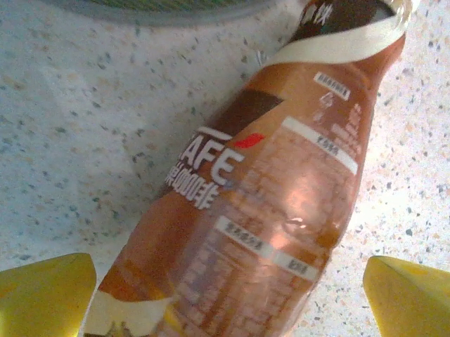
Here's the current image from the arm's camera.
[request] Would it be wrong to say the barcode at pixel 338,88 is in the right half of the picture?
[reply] No
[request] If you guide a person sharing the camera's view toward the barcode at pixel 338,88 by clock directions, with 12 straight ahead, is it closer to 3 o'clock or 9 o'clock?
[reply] 3 o'clock
